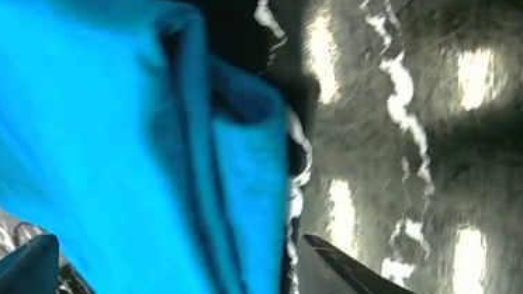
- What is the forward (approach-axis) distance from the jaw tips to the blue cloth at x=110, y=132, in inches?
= 1.8
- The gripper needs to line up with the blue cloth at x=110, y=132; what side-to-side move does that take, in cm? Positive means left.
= 2.2
